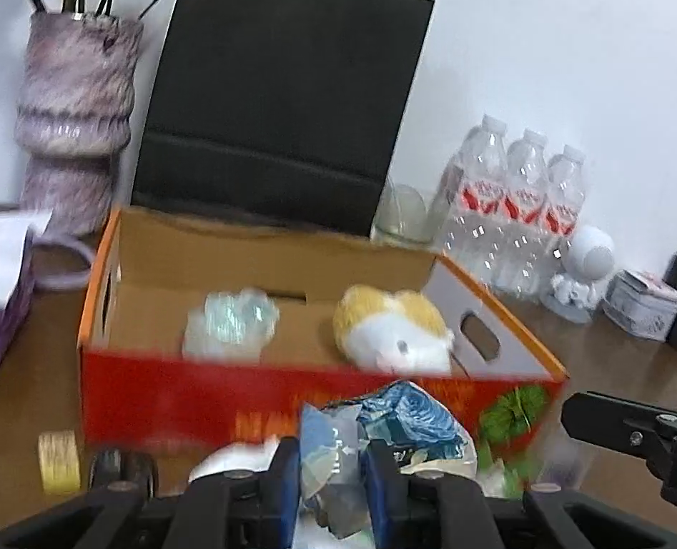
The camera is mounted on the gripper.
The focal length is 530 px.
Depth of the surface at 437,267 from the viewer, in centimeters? ~55.6 centimeters.
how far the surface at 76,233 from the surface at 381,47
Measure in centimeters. ~38.1 centimeters.
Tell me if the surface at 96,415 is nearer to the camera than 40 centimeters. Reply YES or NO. YES.
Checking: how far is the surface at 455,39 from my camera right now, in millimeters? ~620 millimeters.
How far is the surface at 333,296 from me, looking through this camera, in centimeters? ~53.8 centimeters.
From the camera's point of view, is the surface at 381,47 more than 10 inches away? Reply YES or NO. YES.
